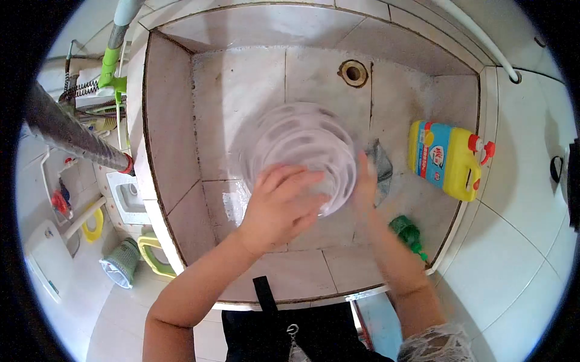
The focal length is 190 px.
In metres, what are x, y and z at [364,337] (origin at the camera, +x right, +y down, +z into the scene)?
(0.367, 0.852, 0.738)

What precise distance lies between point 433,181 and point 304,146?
1.056 ft

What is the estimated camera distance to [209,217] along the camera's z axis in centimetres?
43.0

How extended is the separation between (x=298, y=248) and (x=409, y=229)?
35.3 centimetres

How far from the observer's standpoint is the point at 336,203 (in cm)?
30.5

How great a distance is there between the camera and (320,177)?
0.246 meters

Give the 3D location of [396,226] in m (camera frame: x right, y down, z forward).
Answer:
(0.287, 0.119, 0.491)

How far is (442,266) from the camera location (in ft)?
1.285

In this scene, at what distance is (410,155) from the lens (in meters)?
0.426

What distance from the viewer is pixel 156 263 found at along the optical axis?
0.970 m

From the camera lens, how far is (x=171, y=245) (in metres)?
0.253

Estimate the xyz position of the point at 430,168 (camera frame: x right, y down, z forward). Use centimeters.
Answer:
(30.8, -4.2, 35.8)

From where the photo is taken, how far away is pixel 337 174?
0.273m

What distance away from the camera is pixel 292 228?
0.760 feet
